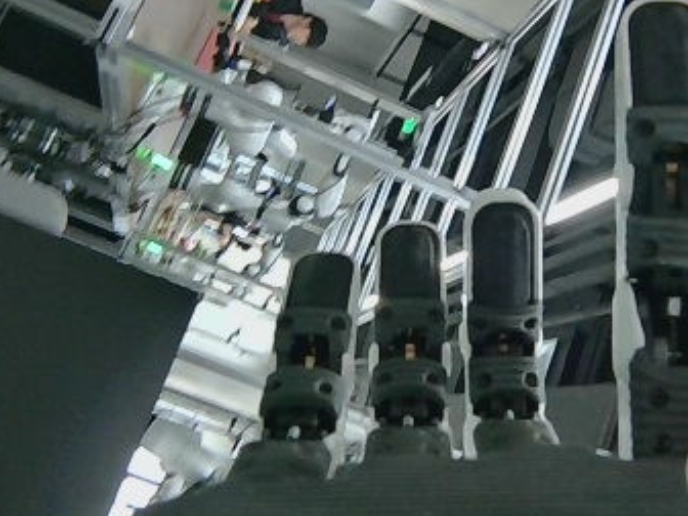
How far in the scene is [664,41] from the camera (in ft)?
0.627

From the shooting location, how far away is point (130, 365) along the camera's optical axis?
64.0 centimetres

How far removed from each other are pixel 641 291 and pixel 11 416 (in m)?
0.549

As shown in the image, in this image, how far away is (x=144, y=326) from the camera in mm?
635

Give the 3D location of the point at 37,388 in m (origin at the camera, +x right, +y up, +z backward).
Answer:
(-0.197, -0.084, -0.640)

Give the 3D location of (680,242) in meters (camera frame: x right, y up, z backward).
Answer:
(0.063, 0.003, -0.173)

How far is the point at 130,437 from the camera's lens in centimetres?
65.1

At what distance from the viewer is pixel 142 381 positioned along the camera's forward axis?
0.642 metres

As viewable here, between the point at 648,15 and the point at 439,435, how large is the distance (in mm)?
101

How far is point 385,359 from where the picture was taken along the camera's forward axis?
22.5 centimetres

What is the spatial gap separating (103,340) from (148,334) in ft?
0.094

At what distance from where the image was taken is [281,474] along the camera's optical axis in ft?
0.562

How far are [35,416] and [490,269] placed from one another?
0.488 meters

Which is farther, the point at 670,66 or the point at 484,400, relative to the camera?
the point at 484,400

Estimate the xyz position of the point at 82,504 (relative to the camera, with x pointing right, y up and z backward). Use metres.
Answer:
(-0.172, -0.164, -0.658)

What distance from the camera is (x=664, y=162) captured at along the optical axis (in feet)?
0.594

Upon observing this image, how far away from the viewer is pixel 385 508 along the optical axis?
0.101 m

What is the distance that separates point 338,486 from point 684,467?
0.125ft

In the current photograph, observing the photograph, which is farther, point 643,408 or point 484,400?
point 484,400

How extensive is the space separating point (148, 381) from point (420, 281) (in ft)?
1.445
